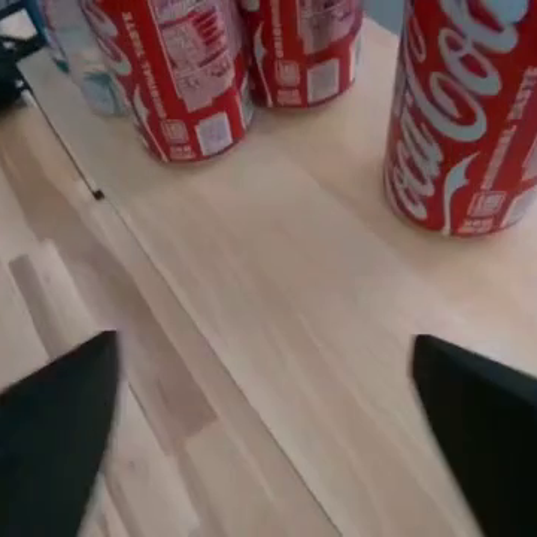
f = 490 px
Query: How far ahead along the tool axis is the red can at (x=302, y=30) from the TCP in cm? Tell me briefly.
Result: Roughly 14.5 cm ahead of the tips.
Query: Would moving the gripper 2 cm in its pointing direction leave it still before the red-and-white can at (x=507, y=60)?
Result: Yes.
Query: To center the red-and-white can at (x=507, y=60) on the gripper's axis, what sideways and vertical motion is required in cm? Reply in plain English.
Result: 6.6 cm to the right and 6.3 cm up in the tool frame.
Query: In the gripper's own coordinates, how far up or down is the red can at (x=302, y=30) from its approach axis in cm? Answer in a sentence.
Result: Moving 8.0 cm up aligns it.
